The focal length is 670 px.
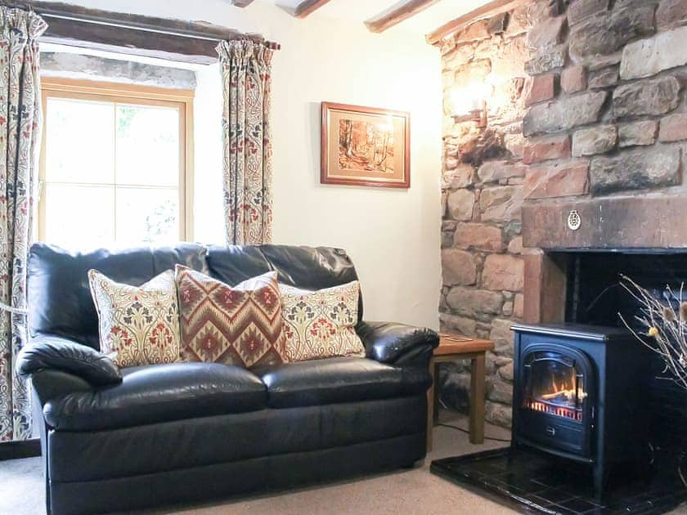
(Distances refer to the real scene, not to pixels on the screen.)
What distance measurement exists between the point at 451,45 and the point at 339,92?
0.84 m

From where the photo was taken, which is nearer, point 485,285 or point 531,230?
point 531,230

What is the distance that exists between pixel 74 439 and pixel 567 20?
9.40 feet

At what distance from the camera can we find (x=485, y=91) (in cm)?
410

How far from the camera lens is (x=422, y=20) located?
13.9 feet

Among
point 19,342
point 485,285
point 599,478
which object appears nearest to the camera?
point 599,478

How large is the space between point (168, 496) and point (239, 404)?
0.43 m

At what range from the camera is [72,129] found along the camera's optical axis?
386 cm

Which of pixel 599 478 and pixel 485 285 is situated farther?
pixel 485 285

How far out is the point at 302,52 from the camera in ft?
13.4

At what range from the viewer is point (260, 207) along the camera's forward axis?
150 inches

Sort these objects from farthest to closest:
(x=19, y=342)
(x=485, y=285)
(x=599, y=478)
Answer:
(x=485, y=285), (x=19, y=342), (x=599, y=478)

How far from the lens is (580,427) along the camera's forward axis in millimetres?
2803

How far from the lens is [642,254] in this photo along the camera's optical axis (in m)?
3.17

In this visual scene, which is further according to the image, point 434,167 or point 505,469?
point 434,167

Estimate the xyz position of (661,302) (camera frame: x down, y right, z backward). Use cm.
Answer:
(21, 145, -309)

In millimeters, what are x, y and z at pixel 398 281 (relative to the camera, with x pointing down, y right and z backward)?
(158, 362, -4422)

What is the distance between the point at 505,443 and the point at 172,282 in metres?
1.90

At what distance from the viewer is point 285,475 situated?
2.78 meters

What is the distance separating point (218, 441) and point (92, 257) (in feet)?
3.71

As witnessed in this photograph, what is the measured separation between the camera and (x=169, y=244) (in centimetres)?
342

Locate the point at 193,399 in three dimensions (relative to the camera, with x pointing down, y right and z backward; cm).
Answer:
(54, -57, -255)

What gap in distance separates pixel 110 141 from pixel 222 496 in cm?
225
